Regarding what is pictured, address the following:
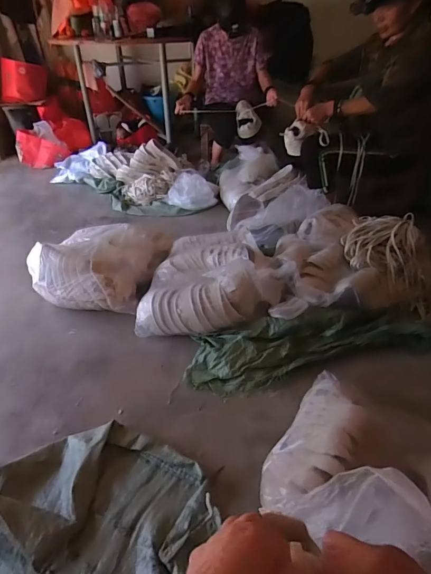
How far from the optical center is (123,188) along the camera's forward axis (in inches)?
90.42

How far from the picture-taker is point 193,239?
4.882 ft

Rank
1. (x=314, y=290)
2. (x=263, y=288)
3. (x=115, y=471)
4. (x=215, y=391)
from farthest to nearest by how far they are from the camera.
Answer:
1. (x=263, y=288)
2. (x=314, y=290)
3. (x=215, y=391)
4. (x=115, y=471)

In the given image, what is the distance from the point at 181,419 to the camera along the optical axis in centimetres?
100.5

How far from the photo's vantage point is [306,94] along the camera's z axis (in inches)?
64.55

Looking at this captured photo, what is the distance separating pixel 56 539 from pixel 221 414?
1.502 feet

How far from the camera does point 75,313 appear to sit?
137.9 centimetres

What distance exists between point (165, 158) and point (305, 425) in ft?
6.38

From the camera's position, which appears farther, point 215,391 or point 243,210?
point 243,210

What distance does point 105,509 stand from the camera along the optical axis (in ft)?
2.70

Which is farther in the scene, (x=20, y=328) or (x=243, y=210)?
(x=243, y=210)

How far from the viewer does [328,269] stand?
1279 millimetres

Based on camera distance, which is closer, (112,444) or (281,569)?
(281,569)

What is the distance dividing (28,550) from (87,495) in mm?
139

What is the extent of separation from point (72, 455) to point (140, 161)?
6.063 ft

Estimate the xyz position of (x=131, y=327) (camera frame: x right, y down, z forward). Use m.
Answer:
(-0.286, 0.140, 1.282)

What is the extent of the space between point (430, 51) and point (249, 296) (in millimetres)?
1124

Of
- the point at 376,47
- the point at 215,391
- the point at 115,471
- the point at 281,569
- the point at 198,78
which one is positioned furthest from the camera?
the point at 198,78

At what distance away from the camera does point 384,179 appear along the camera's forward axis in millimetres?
1703

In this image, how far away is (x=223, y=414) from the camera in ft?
3.34

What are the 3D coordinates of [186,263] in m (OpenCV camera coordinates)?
(-0.106, -0.085, 1.361)

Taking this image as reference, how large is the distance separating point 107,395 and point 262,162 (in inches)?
60.86

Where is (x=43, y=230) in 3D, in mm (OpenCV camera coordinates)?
(-918, -303, 2000)
